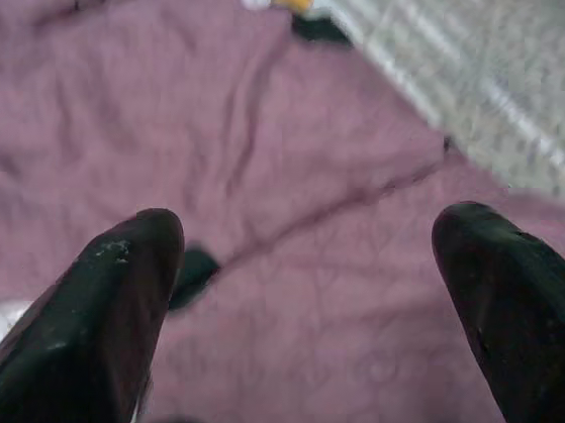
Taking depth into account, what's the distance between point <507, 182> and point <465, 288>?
201 mm
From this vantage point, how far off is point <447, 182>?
213 mm
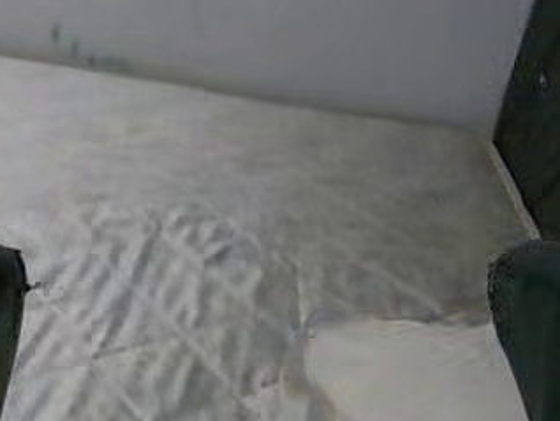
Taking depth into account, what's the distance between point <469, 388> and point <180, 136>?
741 mm
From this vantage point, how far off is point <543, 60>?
1110 mm
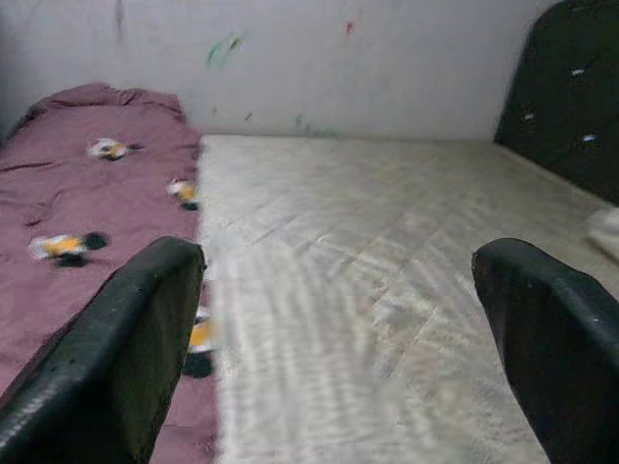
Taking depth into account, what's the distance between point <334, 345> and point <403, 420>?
151 mm
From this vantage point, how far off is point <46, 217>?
830 mm
